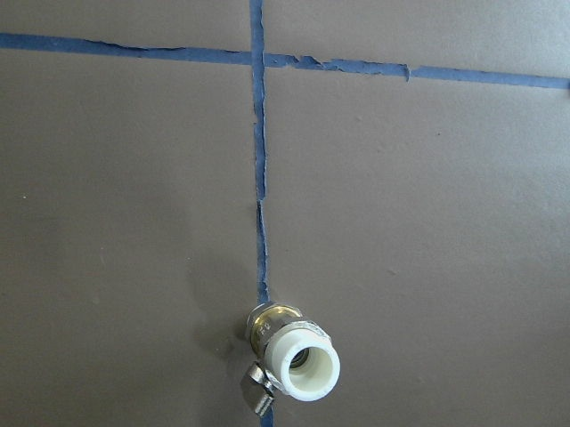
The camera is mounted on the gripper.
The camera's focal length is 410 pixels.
> How far is the surface at (41, 385) from where the picture was taken? No need to be exact.
about 0.27 m
> Tell me the distance from the viewpoint to the small silver lever at pixel (256, 391). No need to be exact.
about 0.24 m
> Is the surface at (231, 133) less than 0.5 m away from where the picture was taken? Write 1 for yes and 0 for no.
1
> What's the z-distance of the surface at (459, 88) from the camera? No need to be exact.
about 0.36 m
> How far away does the surface at (134, 295) sit from the point where this was shot? No need to be exact.
about 0.28 m
> Less than 0.1 m from the camera: is that where the surface at (2, 45) is? Write 1 for yes and 0 for no.
0
> I want to know how far the surface at (118, 172) is from the camera. No need to be exact.
about 0.28 m
